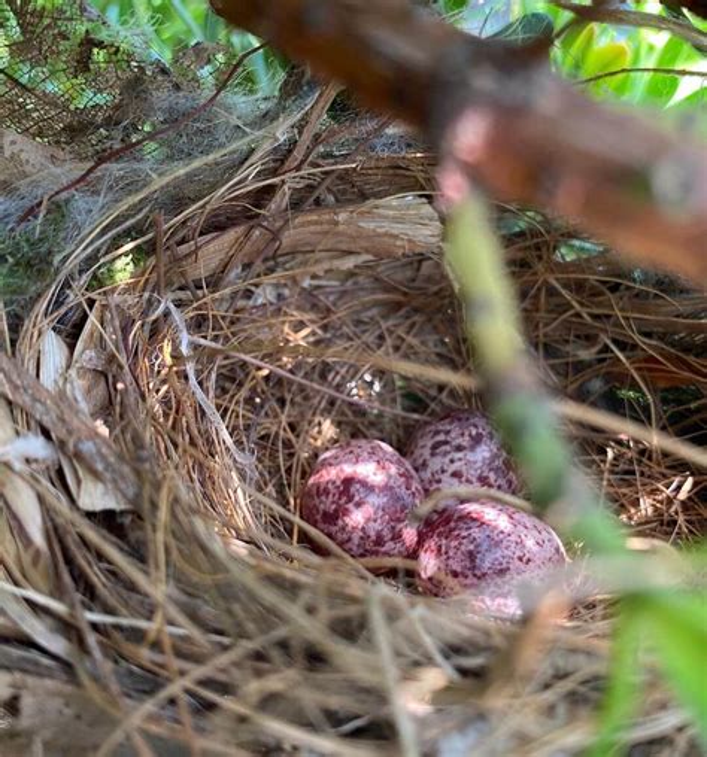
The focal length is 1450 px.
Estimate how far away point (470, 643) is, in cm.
16.0
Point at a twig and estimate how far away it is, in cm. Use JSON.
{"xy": [140, 140], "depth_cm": 20.7}
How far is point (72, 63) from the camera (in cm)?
21.7
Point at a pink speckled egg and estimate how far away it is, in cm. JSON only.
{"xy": [485, 555], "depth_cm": 20.8}
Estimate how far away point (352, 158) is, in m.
0.24
